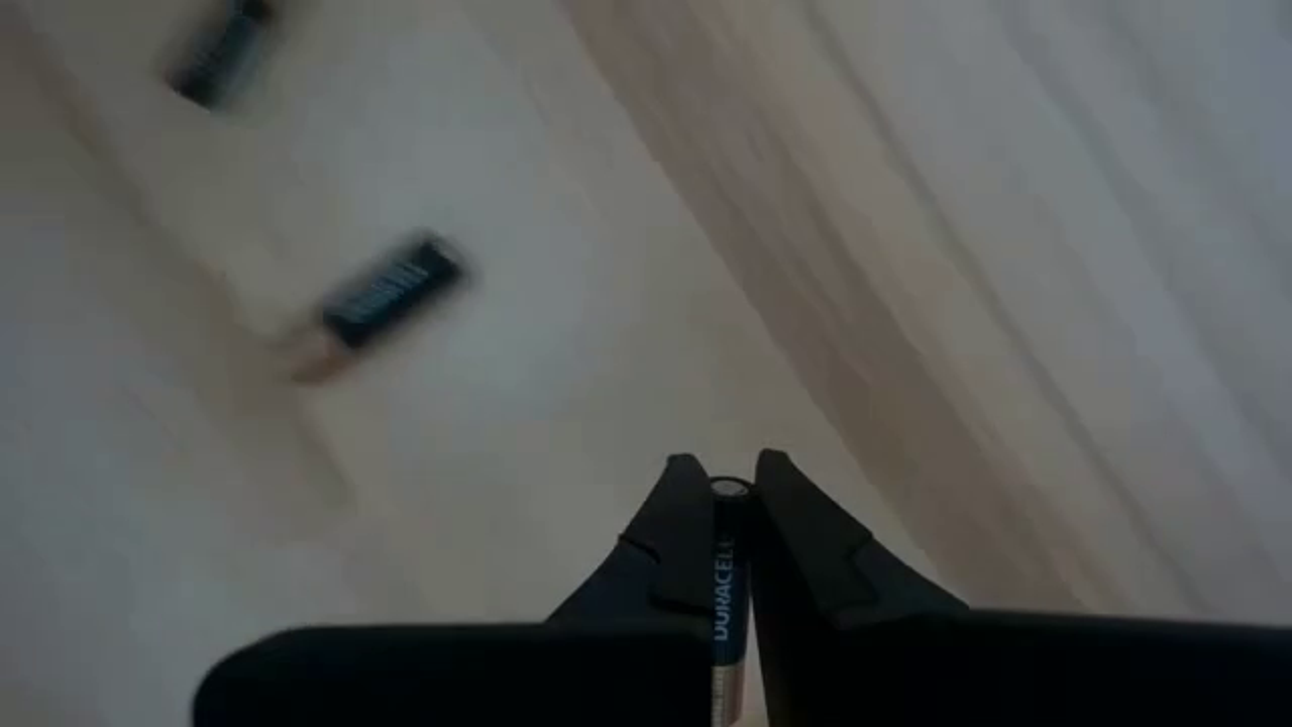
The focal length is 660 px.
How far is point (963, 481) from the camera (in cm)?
16.3
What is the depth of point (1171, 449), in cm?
16.1
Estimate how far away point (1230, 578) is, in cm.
16.2
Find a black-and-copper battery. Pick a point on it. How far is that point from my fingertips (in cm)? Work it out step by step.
Where the fingertips would meet: pixel (715, 480), depth ≈ 10.9 cm
Black-and-copper battery: pixel (414, 275), depth ≈ 15.1 cm
Forward = object depth − fingertip depth = 15.1 − 10.9 = 4.2 cm
Right of the fingertips ≈ -6.5 cm
Down from the fingertips ≈ -4.0 cm
Total distance = √(forward² + right² + down²) = √(4.2² + (-6.5)² + (-4.0)²) = 8.7 cm
